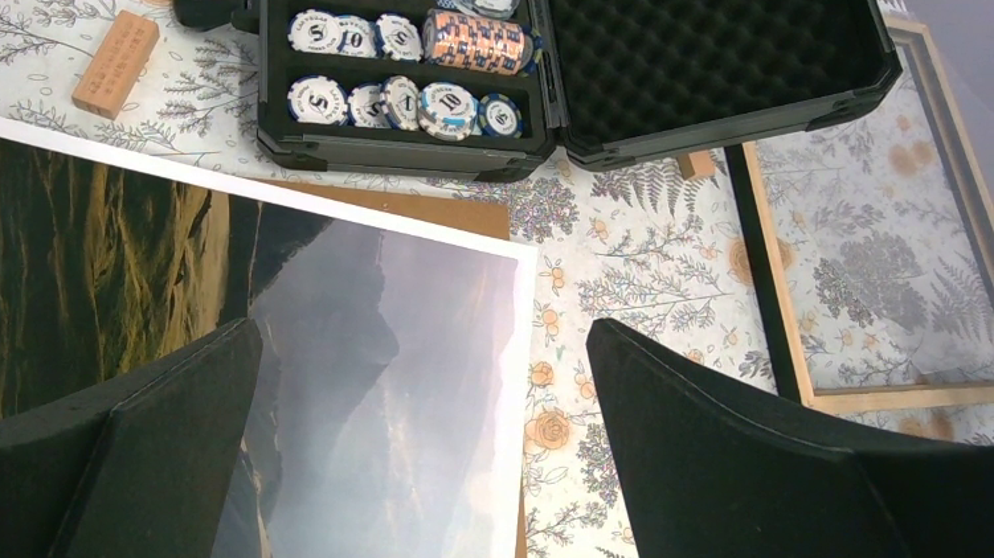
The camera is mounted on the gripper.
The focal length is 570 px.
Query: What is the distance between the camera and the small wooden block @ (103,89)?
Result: 36.5 cm
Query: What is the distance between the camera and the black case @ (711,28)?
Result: 40.6 cm
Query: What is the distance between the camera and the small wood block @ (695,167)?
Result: 50.7 cm
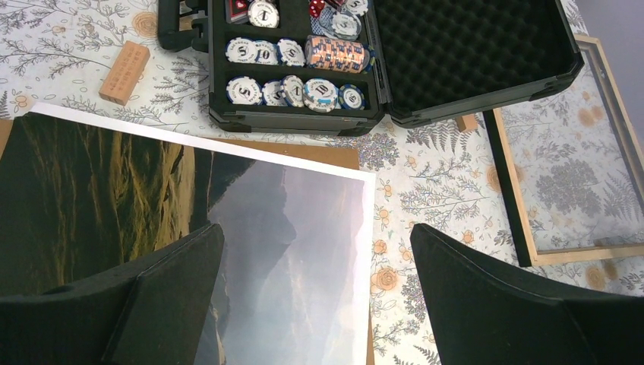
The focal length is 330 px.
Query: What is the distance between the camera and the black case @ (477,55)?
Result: 39.4 cm
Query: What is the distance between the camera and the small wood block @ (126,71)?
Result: 36.4 cm
